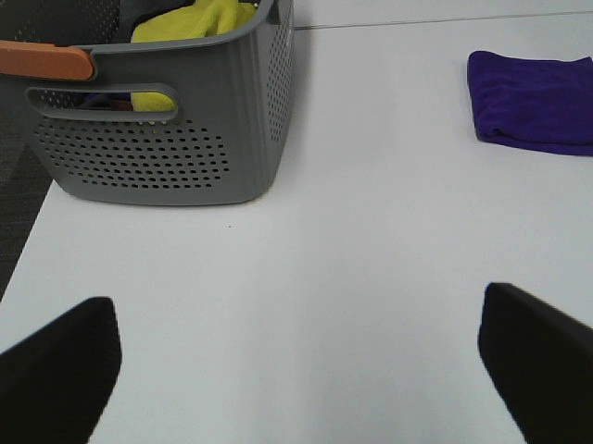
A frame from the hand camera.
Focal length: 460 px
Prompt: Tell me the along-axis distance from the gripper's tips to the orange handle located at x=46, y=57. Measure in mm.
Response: 241 mm or so.

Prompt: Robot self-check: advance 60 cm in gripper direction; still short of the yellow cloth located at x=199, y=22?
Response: nope

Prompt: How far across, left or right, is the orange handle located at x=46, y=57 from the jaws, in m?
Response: Estimate: 0.17 m to the left.

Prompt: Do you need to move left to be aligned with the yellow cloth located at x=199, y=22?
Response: yep

